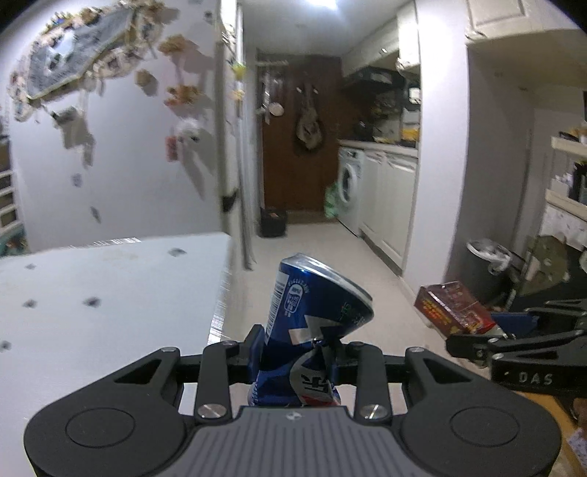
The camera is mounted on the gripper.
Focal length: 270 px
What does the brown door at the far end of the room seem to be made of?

It seems to be made of wood.

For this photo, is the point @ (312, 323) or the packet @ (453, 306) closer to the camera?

The point @ (312, 323).

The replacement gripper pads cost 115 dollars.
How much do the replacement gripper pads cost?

The replacement gripper pads cost 115 dollars.

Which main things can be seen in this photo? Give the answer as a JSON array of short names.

["white table", "blue and white packet", "red packet", "black grippers", "brown door", "washing machine", "cabinets", "wall decorations"]

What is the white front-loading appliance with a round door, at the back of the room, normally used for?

It is normally used for washing clothes.

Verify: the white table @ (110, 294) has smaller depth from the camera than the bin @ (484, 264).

Yes.

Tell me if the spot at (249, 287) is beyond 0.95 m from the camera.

Yes.

